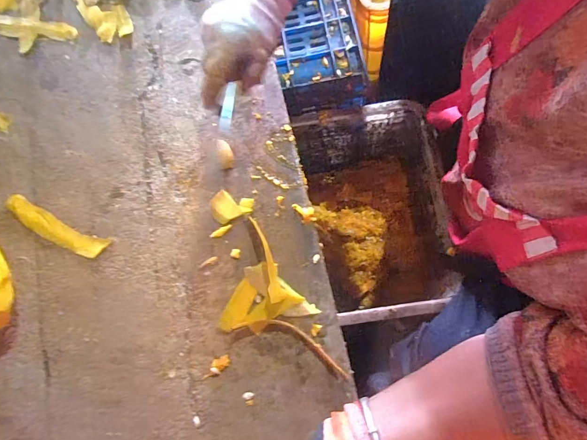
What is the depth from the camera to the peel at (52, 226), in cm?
45.5
